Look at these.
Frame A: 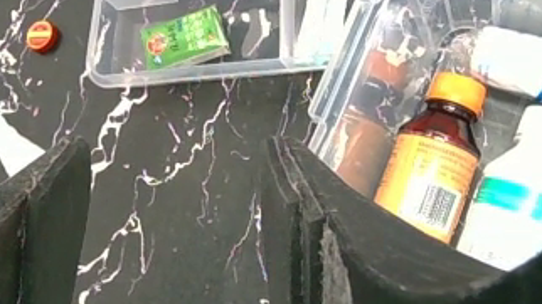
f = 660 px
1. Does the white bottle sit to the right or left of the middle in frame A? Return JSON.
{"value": "right"}
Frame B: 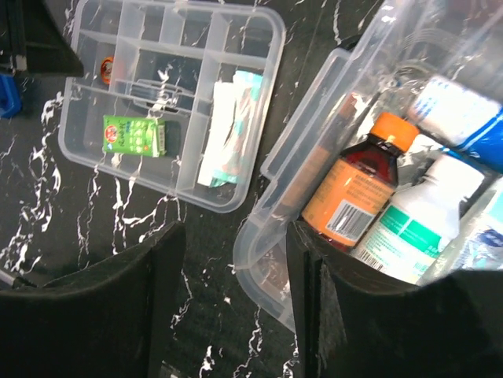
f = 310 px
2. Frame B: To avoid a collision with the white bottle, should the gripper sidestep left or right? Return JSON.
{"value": "left"}
